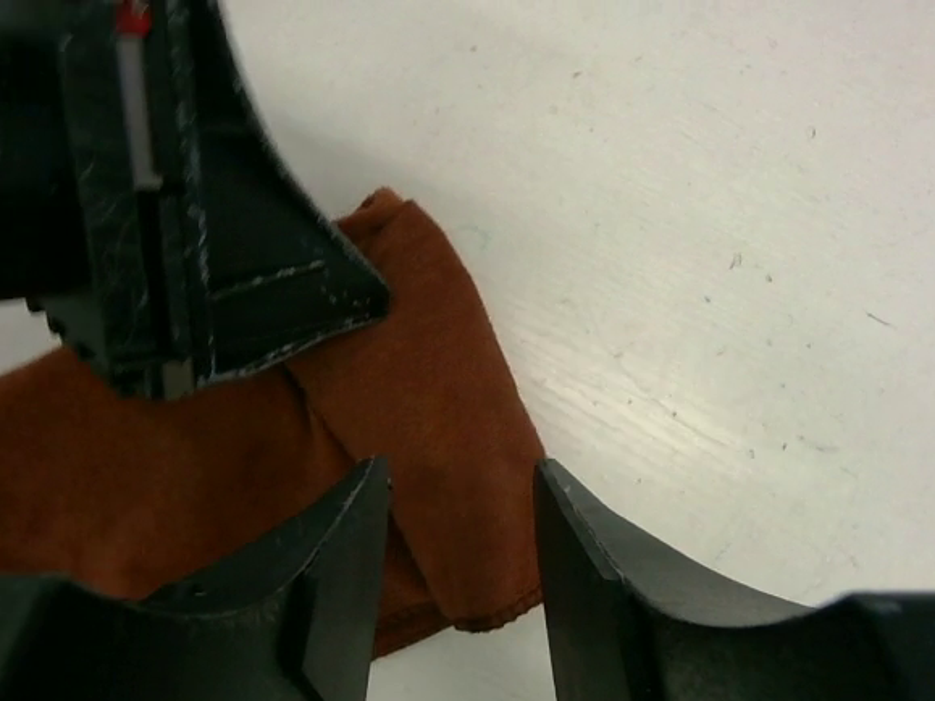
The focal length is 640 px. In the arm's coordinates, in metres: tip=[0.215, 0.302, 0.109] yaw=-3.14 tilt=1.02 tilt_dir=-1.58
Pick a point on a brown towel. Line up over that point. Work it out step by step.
Brown towel: at (76, 480)
Where the gripper would land: (457, 477)
Gap right in the picture: about -0.137 m
Gap up in the picture: about -0.001 m
Picture right, in the arm's axes = (cos(yaw), sin(yaw)) = (cos(-3.14), sin(-3.14)) = (-1.000, -0.002)
Picture up, in the arm's axes = (-sin(yaw), cos(yaw)) = (0.002, -1.000)
Move = gap right * picture right + gap up * picture up = -0.137 * (-1.000, -0.002) + (-0.001) * (0.002, -1.000) = (0.137, 0.001) m
Goal = tip + move = (0.215, 0.302) + (0.137, 0.001) = (0.352, 0.303) m
Distance to move = sqrt(0.137^2 + 0.001^2) = 0.137 m
Lined up to begin with (within 0.02 m)? 0.137 >= 0.02, so no
